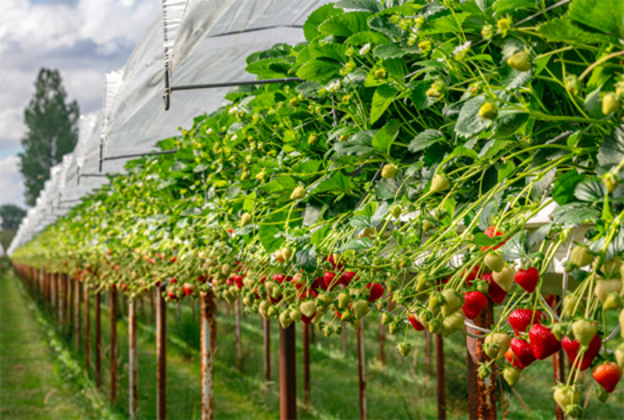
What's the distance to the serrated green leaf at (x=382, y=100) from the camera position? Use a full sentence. From where the picture was taken, the serrated green leaf at (x=382, y=100) is about 112.4 centimetres away.
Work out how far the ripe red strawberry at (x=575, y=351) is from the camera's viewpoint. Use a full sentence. From the lens, the ripe red strawberry at (x=575, y=351) is about 97.8 centimetres away.
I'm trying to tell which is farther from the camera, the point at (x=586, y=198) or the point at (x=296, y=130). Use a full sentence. For the point at (x=586, y=198) versus the point at (x=296, y=130), the deeper object is the point at (x=296, y=130).
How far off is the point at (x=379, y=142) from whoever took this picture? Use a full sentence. The distance from the camera to the point at (x=379, y=142) is 115.0 centimetres.
